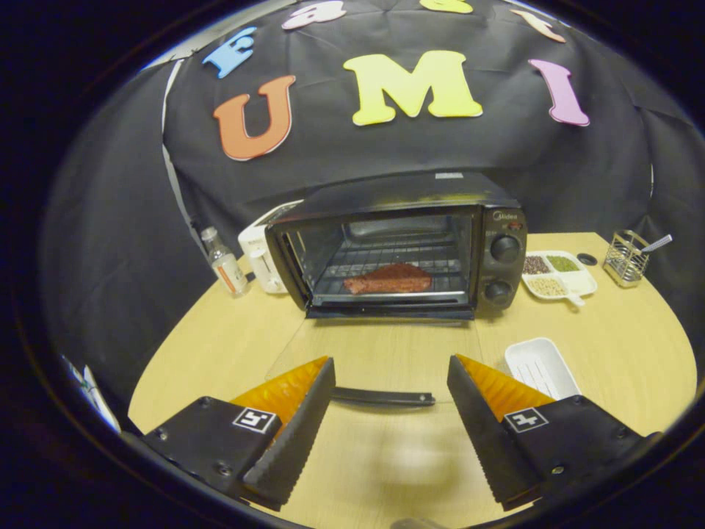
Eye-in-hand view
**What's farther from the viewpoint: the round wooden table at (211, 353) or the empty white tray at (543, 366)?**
the round wooden table

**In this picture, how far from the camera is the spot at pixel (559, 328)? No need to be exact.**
approximately 231 millimeters

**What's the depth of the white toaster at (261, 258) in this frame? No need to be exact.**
approximately 432 millimeters

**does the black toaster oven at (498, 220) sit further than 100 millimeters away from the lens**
yep

